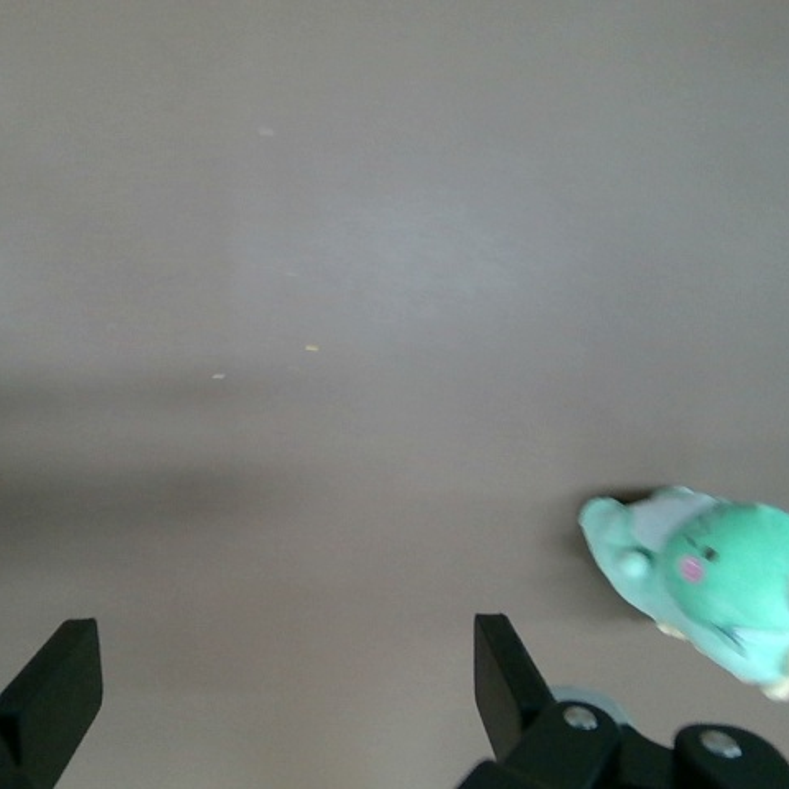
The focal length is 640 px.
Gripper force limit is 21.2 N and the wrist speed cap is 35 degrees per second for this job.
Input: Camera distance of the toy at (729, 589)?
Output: 402 mm
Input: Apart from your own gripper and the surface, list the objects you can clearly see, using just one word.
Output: Toy
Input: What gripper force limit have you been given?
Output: 21.2 N
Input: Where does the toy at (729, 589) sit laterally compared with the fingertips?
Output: 268 mm to the right
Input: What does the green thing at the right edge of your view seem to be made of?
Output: Soft plush fabric
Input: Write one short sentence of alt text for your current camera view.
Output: A mint-green plush toy with a pink cheek lies on a plain grey surface near black gripper fingers.
